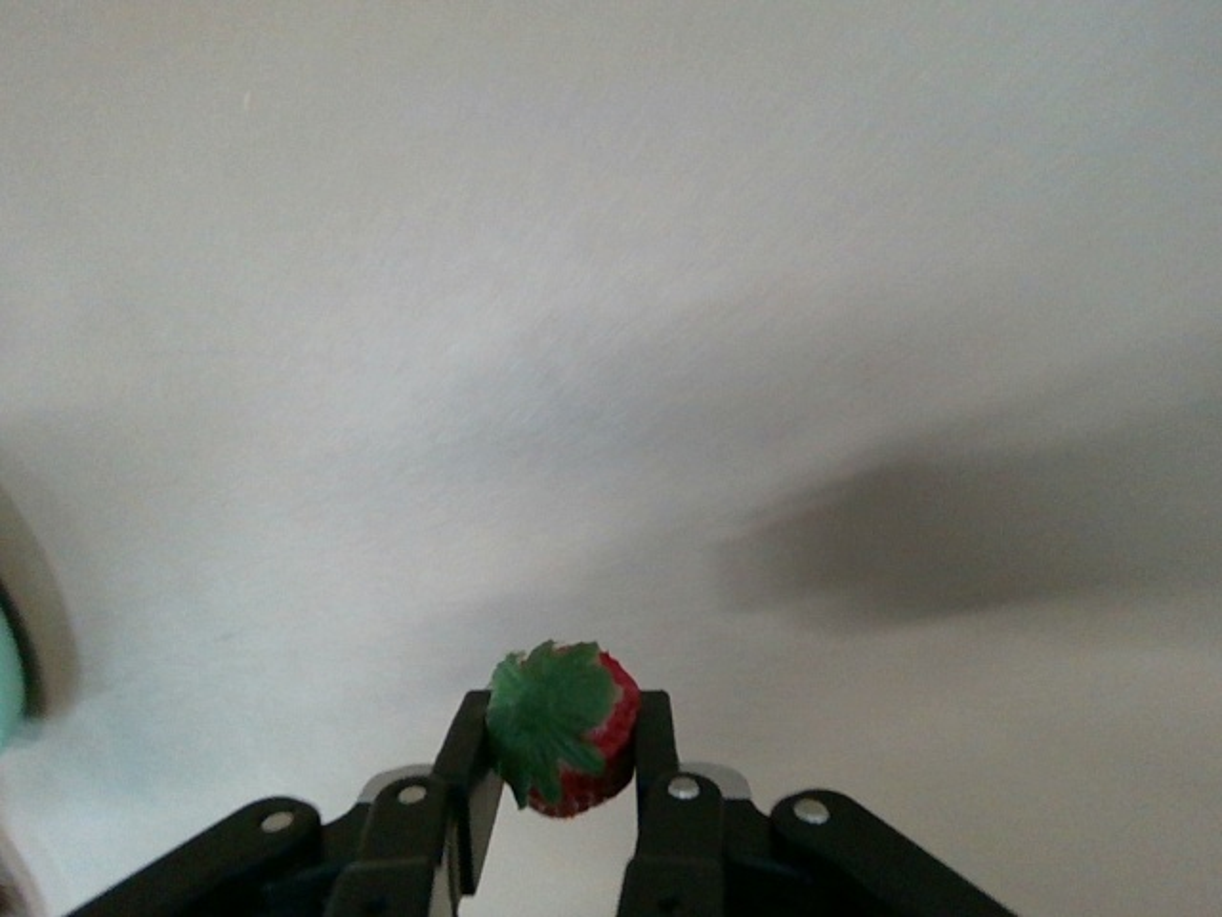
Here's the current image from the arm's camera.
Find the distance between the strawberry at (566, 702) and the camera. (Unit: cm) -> 14.1
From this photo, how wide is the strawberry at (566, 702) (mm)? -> 28
